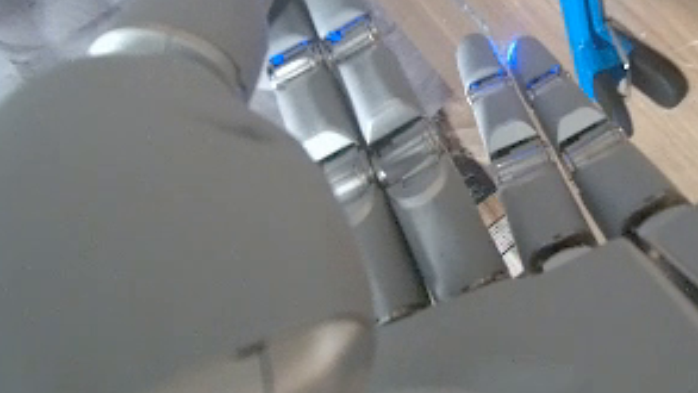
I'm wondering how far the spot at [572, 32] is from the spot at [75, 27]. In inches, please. Close to 27.4 inches.
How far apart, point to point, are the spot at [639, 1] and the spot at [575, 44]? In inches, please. The distance is about 1.7 inches.
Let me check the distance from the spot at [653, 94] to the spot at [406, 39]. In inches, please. About 18.4 inches.
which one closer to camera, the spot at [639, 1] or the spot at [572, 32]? The spot at [639, 1] is the nearer one.
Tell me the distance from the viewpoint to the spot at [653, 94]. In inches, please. Somewhere near 8.0 inches.
